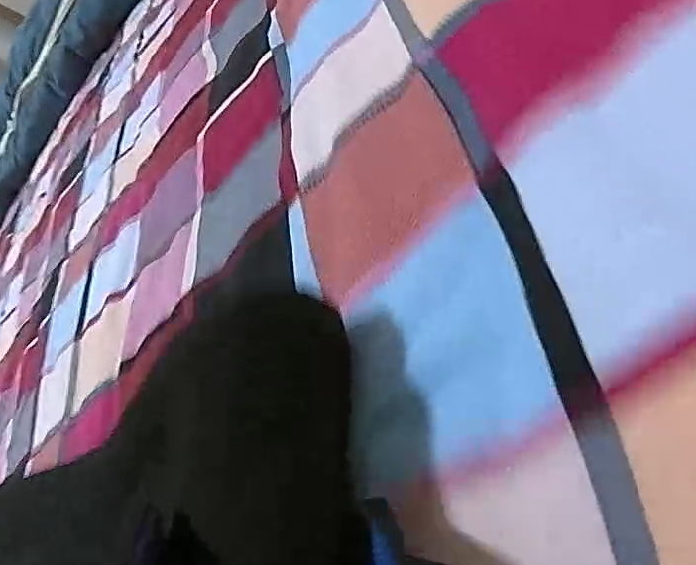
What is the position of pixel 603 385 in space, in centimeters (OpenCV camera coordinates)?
(4.3, 1.6, 9.5)

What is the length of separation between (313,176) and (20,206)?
30.85 inches

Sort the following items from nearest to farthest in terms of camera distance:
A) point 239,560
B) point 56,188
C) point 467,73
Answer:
point 239,560
point 467,73
point 56,188

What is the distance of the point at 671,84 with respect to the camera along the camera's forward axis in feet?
0.339

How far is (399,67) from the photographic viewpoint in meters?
0.187

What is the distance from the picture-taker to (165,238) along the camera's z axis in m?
0.301

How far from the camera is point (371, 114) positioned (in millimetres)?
190

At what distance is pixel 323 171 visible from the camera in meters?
0.199

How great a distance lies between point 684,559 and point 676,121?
2.96 inches

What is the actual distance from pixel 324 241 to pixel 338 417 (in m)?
0.065

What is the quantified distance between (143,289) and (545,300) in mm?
232

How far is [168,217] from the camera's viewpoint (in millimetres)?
310

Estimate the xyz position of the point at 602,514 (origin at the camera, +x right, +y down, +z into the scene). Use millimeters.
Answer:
(41, 35, 86)

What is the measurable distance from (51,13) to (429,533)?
93.8 cm

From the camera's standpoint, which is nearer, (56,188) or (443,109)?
(443,109)

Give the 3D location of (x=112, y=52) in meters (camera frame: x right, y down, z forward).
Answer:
(-0.298, -0.314, 0.725)

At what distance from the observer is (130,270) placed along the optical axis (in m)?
0.327

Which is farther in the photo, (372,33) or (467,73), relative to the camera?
(372,33)

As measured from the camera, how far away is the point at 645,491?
8.2 cm

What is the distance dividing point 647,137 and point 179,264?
0.215 meters

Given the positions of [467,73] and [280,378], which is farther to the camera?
[467,73]

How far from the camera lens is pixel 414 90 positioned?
0.572ft

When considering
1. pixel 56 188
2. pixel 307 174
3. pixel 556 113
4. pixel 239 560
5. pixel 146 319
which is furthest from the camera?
pixel 56 188
